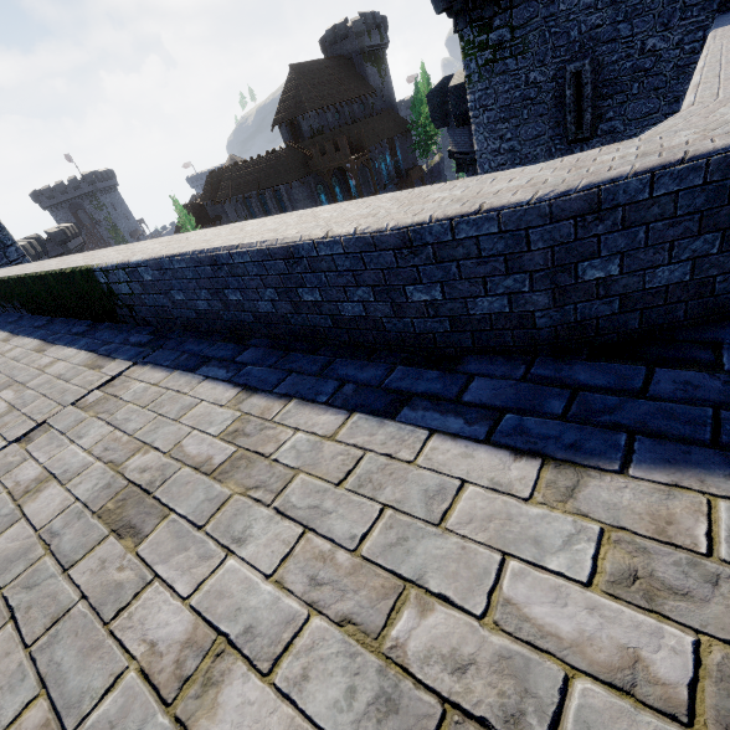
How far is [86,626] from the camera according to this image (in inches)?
77.5

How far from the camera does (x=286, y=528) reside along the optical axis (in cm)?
209

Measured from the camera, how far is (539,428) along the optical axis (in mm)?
2122

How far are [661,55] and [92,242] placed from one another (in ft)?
284

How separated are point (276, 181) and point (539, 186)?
49.8 m

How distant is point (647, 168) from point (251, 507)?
9.15 feet

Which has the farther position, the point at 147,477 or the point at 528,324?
the point at 147,477

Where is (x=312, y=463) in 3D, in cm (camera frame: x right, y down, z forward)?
(-32, 61, 245)

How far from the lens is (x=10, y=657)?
1975 millimetres

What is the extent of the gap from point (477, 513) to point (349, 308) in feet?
6.32

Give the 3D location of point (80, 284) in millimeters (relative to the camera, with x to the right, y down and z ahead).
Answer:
(-4727, -1334, 6656)

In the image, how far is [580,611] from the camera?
1405 millimetres

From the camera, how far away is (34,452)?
12.3ft

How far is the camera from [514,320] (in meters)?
2.59

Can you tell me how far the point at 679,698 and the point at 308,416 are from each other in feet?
7.40

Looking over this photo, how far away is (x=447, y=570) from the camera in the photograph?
5.41 feet

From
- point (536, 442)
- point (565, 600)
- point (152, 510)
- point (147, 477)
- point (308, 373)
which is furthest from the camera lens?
point (308, 373)

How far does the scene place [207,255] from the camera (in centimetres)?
395

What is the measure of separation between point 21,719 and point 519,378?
295 cm

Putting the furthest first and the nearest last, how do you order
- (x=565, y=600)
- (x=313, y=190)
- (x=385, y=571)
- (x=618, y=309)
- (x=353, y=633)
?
(x=313, y=190)
(x=618, y=309)
(x=385, y=571)
(x=353, y=633)
(x=565, y=600)

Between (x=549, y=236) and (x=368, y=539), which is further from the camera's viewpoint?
(x=549, y=236)

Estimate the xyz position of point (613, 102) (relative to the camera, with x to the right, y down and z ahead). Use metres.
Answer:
(8.47, -8.94, 13.36)

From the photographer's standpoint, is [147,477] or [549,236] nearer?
[549,236]
